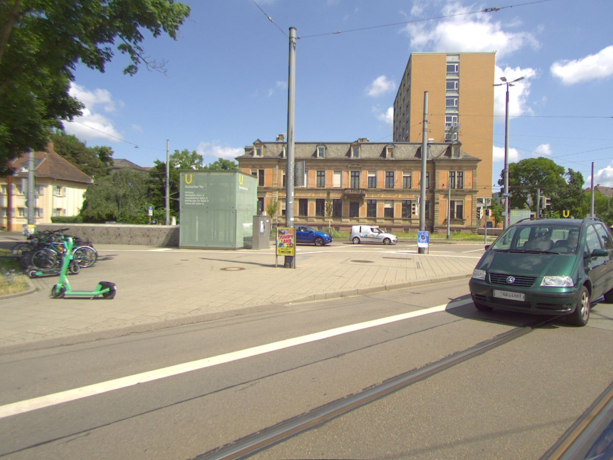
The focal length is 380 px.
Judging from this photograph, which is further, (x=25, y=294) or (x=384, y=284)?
(x=384, y=284)

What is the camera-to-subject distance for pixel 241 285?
29.9ft

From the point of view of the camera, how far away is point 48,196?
56465 millimetres

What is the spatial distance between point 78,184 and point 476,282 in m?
68.6

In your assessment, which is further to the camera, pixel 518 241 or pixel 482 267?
pixel 518 241

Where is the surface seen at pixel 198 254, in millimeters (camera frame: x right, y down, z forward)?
(-4896, 1067, 17609)

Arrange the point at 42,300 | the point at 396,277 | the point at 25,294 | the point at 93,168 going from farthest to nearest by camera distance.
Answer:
the point at 93,168
the point at 396,277
the point at 25,294
the point at 42,300

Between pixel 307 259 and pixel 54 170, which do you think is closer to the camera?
pixel 307 259

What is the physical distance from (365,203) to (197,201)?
127ft

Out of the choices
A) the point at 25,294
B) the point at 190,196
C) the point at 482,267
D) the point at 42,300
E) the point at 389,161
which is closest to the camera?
the point at 482,267

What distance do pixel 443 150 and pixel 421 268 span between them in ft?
159

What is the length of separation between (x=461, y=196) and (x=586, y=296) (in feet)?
170

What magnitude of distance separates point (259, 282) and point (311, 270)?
253 centimetres

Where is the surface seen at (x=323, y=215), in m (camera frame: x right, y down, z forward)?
(2.68, -2.16, 57.69)

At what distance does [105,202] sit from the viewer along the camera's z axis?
54.7m

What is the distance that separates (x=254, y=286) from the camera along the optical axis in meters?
8.88

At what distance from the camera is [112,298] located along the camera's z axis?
24.5 feet

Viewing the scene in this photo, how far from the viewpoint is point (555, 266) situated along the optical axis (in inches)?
229

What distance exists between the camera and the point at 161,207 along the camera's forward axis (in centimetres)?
5685

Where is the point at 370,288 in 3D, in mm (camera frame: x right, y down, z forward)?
(1533, 1342, 8988)

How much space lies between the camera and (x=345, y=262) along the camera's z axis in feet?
45.5

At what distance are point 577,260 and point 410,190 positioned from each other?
168 ft

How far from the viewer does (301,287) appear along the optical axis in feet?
28.8
